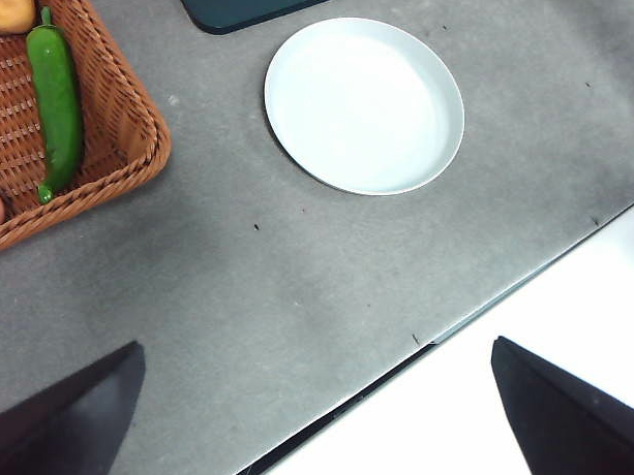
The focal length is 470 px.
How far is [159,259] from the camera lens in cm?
36.5

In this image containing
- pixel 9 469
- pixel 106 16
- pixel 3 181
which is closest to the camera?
pixel 9 469

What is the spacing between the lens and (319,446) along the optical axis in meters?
0.34

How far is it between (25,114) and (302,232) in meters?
0.24

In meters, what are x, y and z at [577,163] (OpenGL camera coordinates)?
(0.259, 0.073, -0.467)

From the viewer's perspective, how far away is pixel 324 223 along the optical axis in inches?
15.69

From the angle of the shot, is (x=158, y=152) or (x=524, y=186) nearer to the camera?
(x=158, y=152)

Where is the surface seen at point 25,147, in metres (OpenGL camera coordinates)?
(-0.225, 0.070, -0.367)

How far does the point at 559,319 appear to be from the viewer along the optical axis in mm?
406

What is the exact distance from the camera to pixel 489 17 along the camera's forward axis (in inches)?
20.16

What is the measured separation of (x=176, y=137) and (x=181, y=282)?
0.13 m

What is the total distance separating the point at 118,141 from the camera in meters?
0.37

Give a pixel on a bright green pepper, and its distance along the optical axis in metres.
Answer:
(56,109), 0.354 metres

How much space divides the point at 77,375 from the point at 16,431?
0.02m

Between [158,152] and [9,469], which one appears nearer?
[9,469]

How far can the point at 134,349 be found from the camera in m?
0.12

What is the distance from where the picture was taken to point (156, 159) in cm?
32.4

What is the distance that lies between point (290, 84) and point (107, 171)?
17.8 centimetres

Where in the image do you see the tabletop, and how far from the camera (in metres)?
(291,280), 0.377 metres
